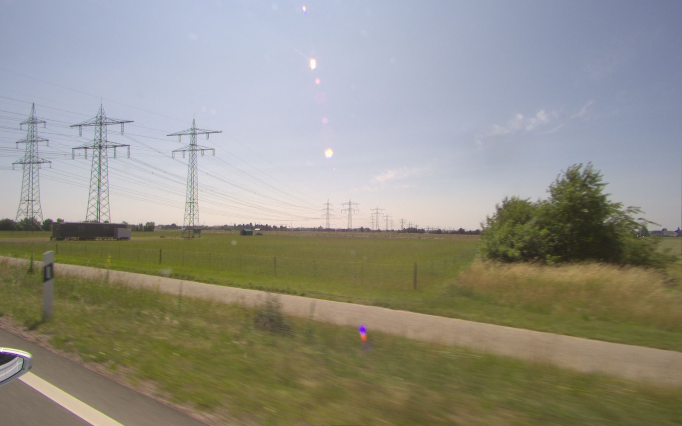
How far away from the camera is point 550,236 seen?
69.5 feet

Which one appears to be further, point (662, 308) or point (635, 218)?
point (635, 218)

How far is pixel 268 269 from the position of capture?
2028cm

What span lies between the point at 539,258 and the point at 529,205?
20.7ft

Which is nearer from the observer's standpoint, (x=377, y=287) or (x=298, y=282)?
(x=377, y=287)

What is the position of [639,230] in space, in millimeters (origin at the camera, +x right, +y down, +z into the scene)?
(21230, 771, 24876)

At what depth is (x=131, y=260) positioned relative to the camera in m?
25.5

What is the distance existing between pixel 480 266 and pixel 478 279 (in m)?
1.77

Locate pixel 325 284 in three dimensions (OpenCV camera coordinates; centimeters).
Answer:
(-76, 290, 1617)

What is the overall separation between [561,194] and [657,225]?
941cm

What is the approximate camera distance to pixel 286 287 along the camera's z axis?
15026mm

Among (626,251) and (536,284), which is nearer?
(536,284)

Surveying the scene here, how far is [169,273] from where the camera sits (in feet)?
60.9

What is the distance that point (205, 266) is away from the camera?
851 inches

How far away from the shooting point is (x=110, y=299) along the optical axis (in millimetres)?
7257

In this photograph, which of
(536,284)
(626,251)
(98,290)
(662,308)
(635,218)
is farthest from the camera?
(635,218)

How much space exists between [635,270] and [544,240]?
6122 millimetres

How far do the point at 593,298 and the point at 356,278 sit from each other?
10091mm

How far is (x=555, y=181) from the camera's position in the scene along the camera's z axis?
21.8m

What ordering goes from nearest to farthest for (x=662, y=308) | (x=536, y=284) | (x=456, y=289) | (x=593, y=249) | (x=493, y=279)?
(x=662, y=308)
(x=456, y=289)
(x=536, y=284)
(x=493, y=279)
(x=593, y=249)

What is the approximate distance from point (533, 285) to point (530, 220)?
10.8 m

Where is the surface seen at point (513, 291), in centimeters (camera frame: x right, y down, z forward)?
(675, 274, 1370)

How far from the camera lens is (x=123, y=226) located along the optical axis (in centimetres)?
7480
